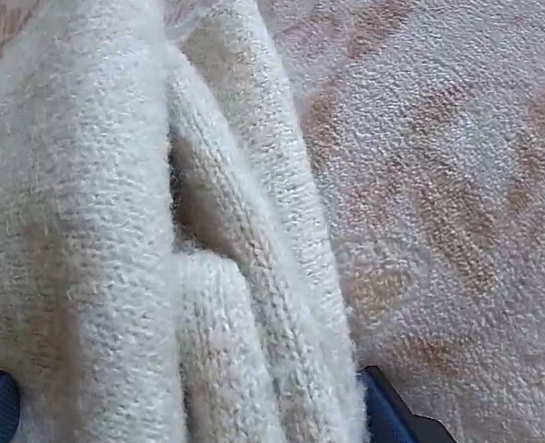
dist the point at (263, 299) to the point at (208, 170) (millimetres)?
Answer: approximately 32 mm
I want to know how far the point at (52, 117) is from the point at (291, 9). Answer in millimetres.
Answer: approximately 102 mm
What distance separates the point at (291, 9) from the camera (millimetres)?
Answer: approximately 154 mm
